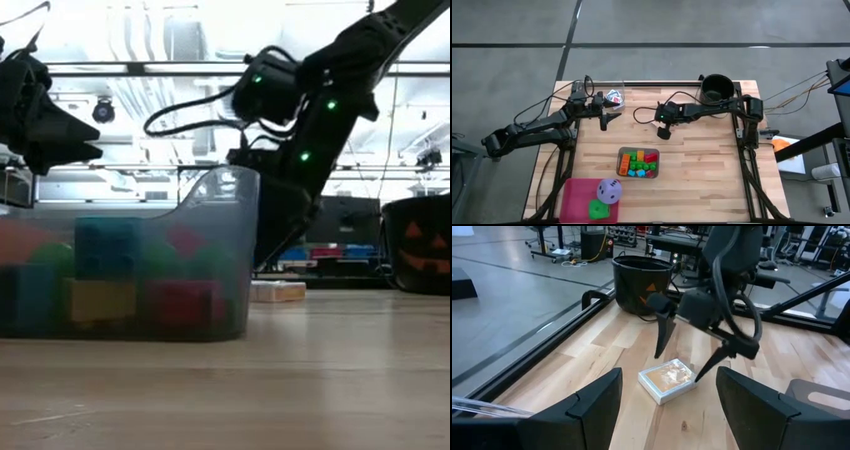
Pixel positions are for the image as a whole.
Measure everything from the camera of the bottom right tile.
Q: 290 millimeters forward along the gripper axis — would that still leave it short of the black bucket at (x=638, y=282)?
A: yes
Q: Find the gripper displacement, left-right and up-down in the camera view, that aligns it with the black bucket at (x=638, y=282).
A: Shift it 49 millimeters left and 18 millimeters up.
